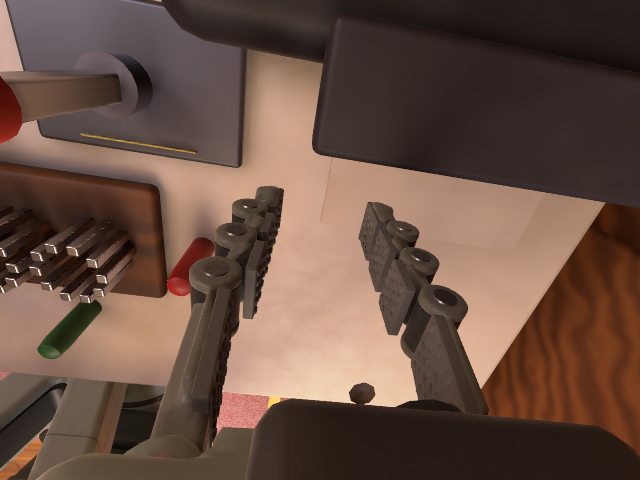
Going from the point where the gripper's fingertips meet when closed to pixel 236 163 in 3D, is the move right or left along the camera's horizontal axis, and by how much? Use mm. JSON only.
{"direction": "left", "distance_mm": 80}

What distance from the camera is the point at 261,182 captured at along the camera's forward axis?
1.033 ft

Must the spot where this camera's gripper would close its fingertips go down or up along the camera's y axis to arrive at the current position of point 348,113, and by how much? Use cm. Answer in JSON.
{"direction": "up", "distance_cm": 5.4}

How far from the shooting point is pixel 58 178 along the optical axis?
0.292 metres

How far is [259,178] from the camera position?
313 mm

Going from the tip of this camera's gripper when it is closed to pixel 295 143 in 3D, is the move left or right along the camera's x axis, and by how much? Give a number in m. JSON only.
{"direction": "left", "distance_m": 0.025}

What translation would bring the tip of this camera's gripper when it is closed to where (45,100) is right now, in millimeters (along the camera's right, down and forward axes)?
(-145, -68, 13)

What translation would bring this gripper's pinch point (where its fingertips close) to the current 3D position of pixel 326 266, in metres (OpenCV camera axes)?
(0.006, 0.036, 0.217)

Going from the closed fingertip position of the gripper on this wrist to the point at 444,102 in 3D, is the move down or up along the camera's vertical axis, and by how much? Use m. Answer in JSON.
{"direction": "up", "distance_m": 0.058}

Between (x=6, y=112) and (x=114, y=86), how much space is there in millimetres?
100

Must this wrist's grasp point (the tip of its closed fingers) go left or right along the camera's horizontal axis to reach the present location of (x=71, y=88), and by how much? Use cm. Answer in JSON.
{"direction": "left", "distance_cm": 14.4}

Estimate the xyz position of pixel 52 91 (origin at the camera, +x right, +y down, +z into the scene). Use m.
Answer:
(-0.143, -0.079, 0.166)

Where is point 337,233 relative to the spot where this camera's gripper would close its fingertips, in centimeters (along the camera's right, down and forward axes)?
(1.8, -0.3, 19.5)

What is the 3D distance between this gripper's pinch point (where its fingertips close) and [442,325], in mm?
75

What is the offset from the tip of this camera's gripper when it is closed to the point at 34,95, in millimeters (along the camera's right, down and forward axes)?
(-144, -68, 6)

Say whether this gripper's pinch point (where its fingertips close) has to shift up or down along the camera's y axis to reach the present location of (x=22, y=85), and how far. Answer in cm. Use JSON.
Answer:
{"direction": "up", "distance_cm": 6.9}

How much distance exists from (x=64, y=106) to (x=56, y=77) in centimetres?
1.5

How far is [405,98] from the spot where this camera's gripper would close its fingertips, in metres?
0.071

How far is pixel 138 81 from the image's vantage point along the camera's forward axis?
8.94 inches

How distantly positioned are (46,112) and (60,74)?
0.096 feet
